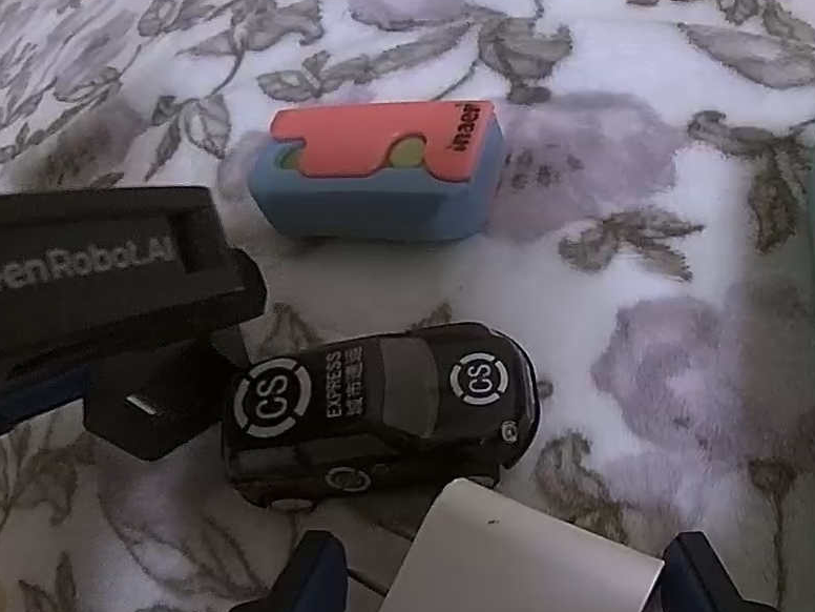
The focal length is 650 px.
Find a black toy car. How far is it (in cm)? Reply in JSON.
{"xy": [441, 403], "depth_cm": 13.2}
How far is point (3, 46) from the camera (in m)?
0.359
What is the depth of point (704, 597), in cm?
9.4
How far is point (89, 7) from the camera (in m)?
0.325
